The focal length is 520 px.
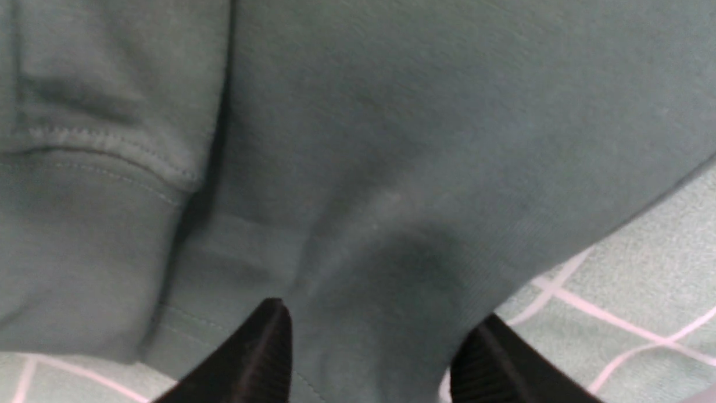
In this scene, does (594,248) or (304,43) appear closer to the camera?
(304,43)

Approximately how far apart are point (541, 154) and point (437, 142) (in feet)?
0.067

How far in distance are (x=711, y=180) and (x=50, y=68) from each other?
142 mm

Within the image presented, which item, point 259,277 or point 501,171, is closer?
point 501,171

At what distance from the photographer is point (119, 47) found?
0.097m

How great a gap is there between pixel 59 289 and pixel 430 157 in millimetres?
91

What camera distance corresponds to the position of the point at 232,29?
10.3cm

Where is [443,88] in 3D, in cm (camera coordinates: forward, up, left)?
(10.2, 2.2, -1.7)

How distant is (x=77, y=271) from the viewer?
0.398ft

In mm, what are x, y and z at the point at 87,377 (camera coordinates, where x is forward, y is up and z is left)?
(160, -53, 82)

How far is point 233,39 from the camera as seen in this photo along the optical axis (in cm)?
10.4

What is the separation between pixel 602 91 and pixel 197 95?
0.077 meters

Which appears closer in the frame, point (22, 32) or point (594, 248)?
point (22, 32)

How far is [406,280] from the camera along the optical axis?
0.378ft

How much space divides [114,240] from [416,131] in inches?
2.82

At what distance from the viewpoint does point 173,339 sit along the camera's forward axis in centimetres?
14.5

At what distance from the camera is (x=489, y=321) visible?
0.101 meters

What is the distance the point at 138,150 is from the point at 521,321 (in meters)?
0.107

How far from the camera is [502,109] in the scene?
0.332 feet

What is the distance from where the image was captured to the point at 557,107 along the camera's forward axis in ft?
0.328

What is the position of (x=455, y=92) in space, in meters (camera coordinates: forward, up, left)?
(0.102, 0.021, -0.019)
